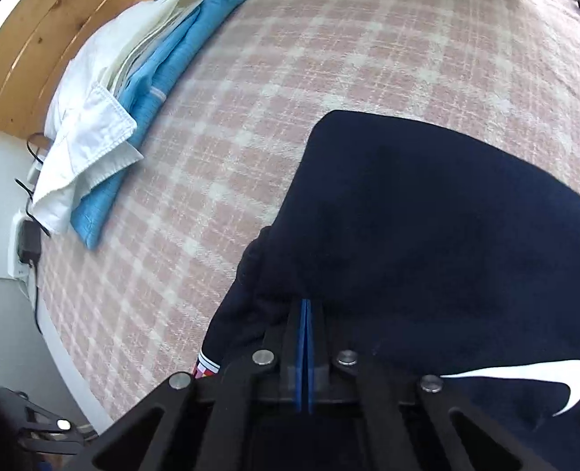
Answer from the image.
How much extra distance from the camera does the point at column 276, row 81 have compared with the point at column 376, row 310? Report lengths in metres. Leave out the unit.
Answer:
0.054
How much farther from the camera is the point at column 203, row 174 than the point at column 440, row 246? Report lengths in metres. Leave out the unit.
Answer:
0.071
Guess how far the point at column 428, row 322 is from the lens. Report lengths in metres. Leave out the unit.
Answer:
0.110
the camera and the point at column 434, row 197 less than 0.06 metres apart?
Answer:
No
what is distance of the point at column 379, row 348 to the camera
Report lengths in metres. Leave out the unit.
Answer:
0.114
